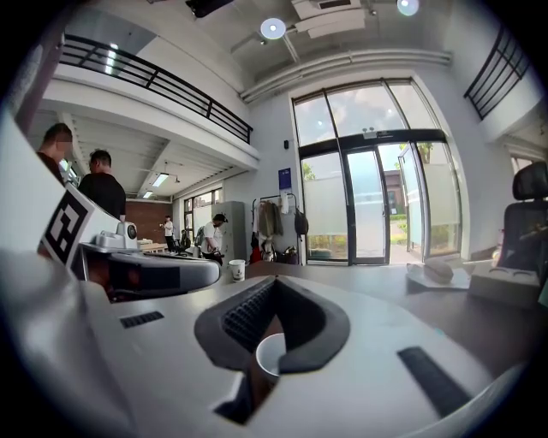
The point at <287, 180> lies at roughly 275 cm from the camera.
Ranking the point at <346, 169> and the point at <170, 141> by depth, the farther comes out as the point at <346, 169>.
The nearer to the camera, of the point at <206, 186> and the point at <242, 146>, is the point at <242, 146>.
The point at <325, 239> lies at roughly 267 cm from the camera.
